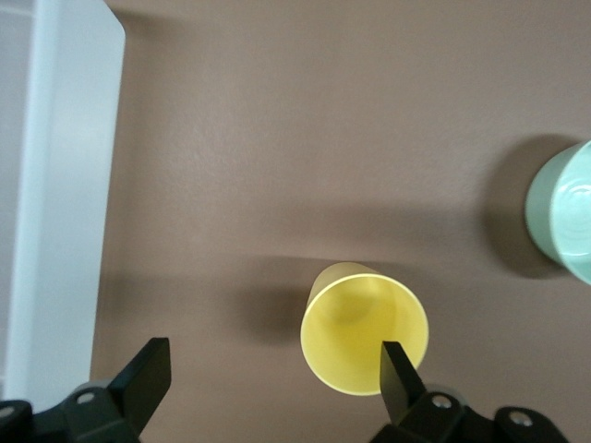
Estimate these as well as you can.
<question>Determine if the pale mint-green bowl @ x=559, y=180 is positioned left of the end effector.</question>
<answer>No</answer>
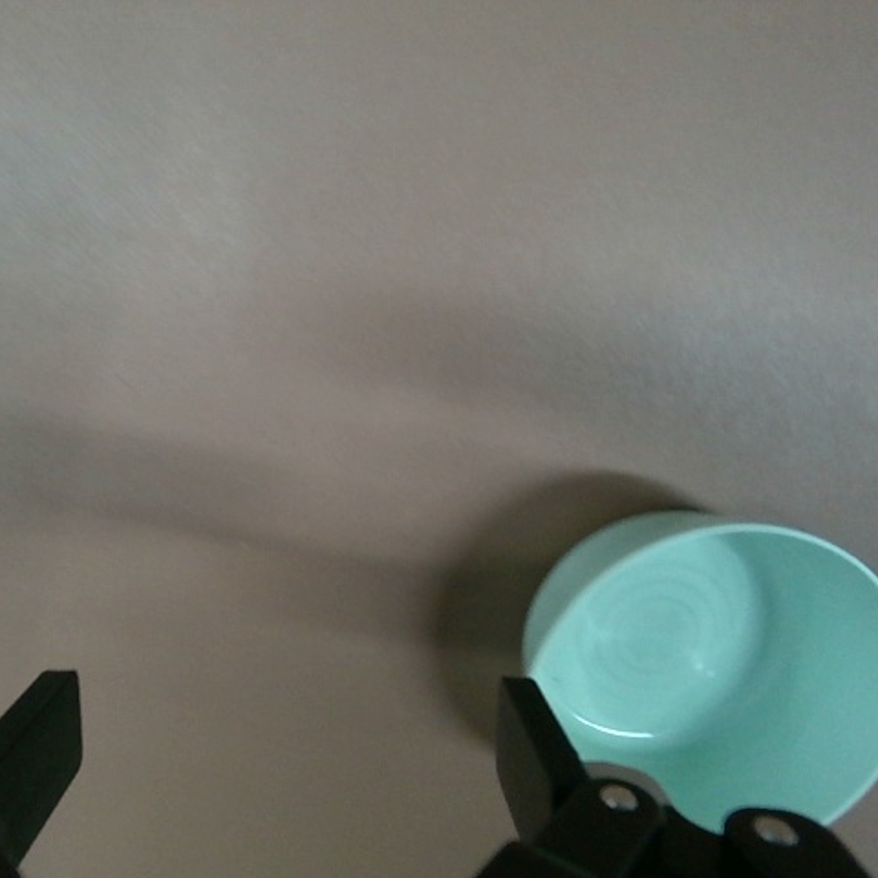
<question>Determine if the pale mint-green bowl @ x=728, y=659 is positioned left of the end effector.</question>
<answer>No</answer>
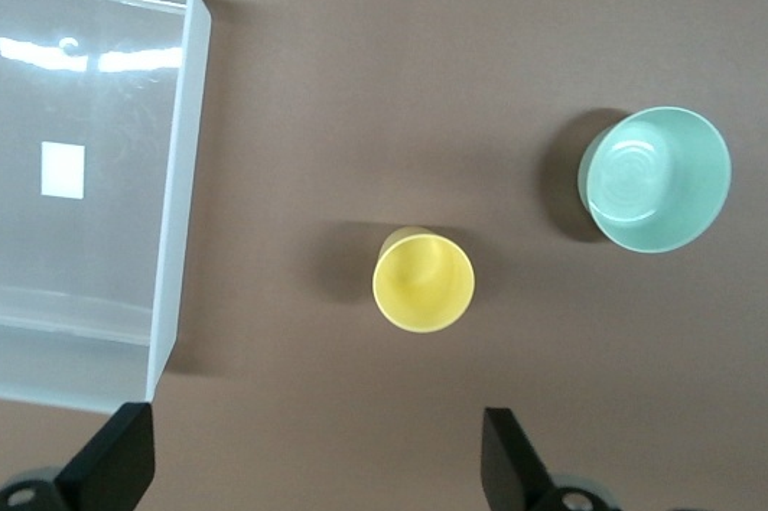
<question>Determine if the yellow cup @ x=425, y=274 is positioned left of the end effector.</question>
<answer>No</answer>
